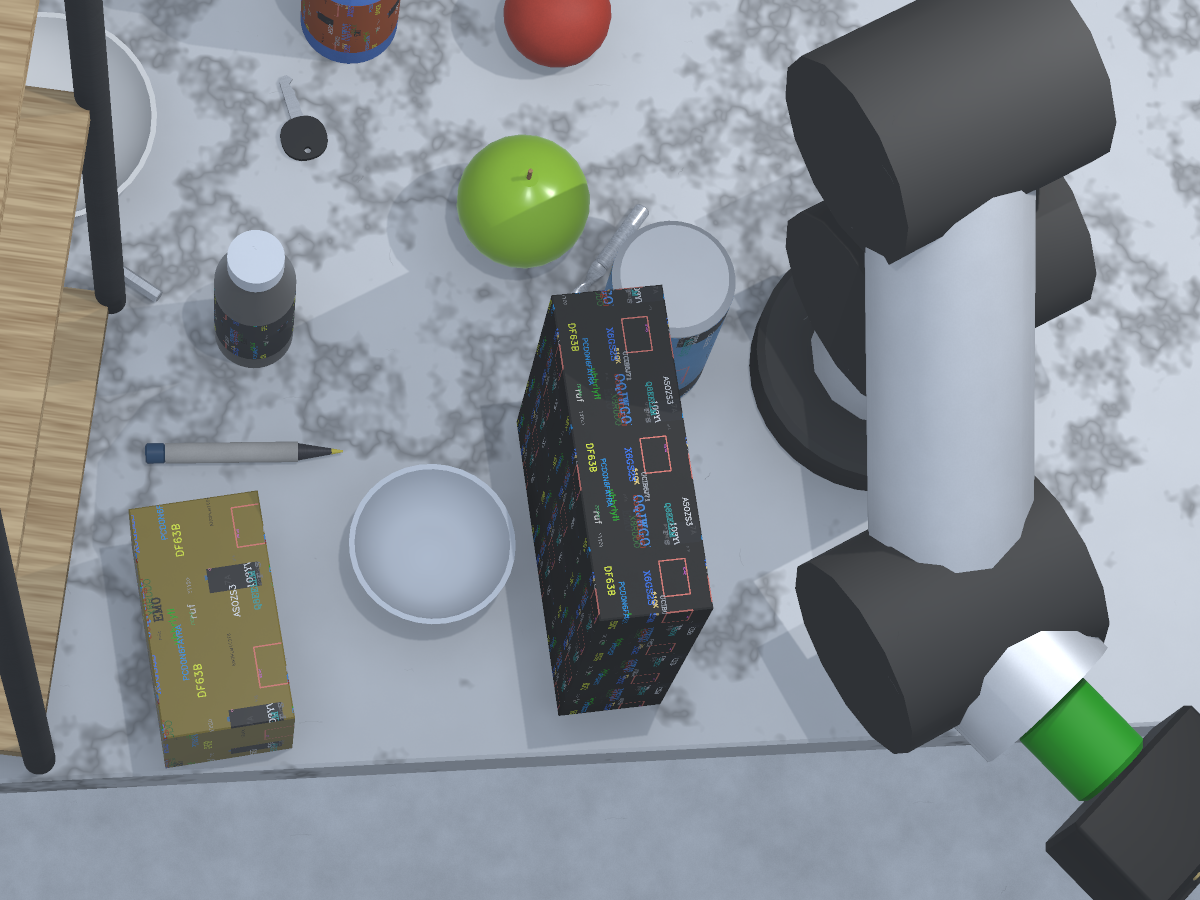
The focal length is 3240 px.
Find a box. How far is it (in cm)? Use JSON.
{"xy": [612, 500], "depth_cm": 157.9}
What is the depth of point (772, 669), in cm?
177.2
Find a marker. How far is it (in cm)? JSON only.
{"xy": [232, 452], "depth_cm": 176.5}
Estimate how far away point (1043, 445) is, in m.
1.830
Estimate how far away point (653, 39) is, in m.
1.881
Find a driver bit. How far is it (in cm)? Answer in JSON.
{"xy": [142, 285], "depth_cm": 179.3}
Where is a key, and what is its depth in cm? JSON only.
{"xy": [300, 129], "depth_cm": 183.6}
